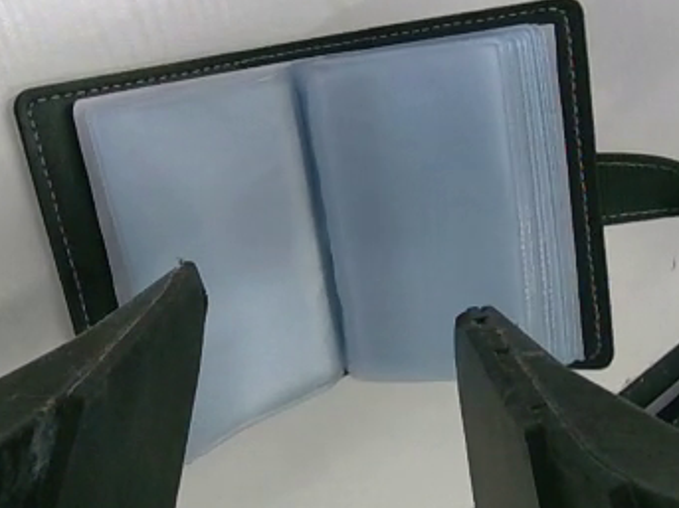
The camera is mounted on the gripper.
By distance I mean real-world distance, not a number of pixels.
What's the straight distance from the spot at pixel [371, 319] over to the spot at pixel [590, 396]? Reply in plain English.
The spot at pixel [371, 319] and the spot at pixel [590, 396] sit about 132 mm from each other.
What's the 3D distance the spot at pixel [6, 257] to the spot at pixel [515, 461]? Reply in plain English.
The vector from the spot at pixel [6, 257] to the spot at pixel [515, 461] has a length of 141 mm.
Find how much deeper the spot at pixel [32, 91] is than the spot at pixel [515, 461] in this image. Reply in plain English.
The spot at pixel [32, 91] sits deeper in the scene than the spot at pixel [515, 461], by 87 mm.
